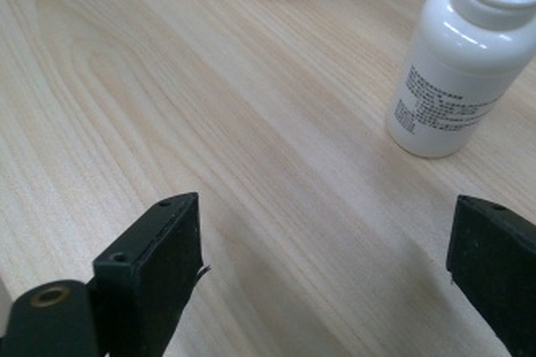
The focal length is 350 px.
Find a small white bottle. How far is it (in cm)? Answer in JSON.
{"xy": [456, 83], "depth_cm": 9.2}
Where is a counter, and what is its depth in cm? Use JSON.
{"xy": [192, 115], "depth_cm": 13.9}
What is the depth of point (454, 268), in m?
0.100
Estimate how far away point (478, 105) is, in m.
0.098
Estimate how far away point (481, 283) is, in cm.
8.0
